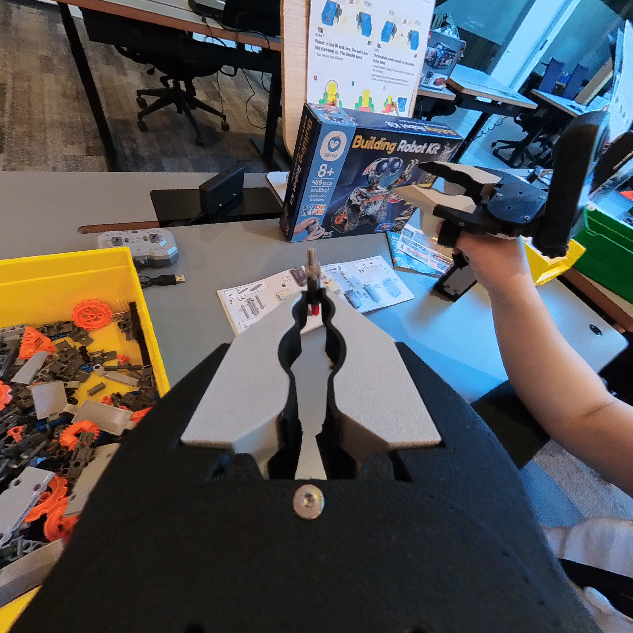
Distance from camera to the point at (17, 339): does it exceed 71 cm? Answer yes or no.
no
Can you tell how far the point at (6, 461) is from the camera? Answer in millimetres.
227 mm
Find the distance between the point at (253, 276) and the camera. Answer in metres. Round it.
0.47 m
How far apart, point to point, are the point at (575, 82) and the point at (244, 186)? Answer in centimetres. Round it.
630 cm
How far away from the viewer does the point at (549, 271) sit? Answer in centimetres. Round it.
67 cm
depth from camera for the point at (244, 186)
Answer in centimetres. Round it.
62 cm
